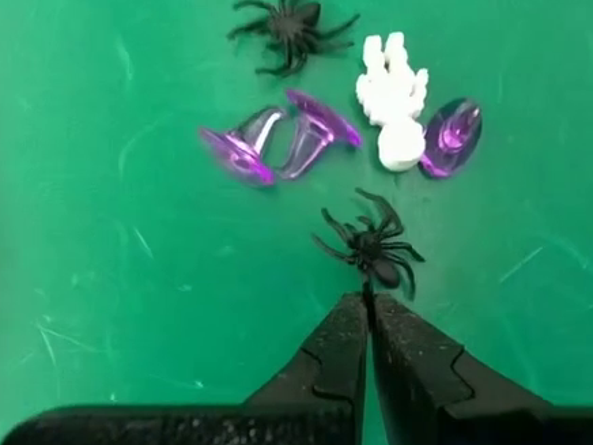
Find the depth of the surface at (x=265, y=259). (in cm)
around 12.0 cm

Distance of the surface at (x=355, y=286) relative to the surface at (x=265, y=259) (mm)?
around 25 mm

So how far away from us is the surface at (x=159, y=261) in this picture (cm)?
around 12.1 cm

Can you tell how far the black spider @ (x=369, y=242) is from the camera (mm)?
around 119 mm

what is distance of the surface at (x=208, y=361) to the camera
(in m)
around 0.118 m

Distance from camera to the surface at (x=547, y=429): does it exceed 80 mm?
no

